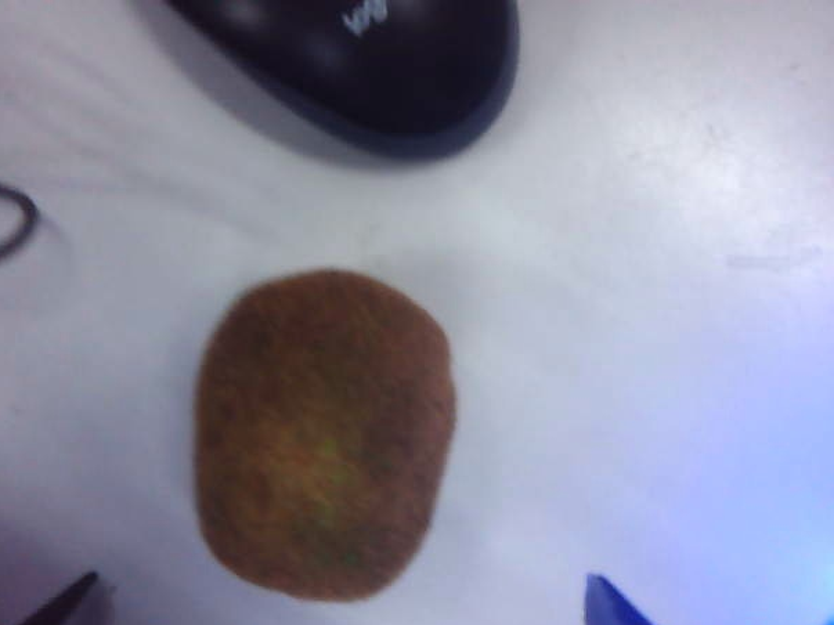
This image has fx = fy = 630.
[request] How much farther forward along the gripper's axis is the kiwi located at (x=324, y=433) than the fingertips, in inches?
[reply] 1.1 inches
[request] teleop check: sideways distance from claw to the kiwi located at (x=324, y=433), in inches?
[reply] left by 0.2 inches
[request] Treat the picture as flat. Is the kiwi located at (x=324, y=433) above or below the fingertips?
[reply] above
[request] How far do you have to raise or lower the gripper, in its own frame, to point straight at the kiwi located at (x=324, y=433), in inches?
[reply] up by 0.3 inches
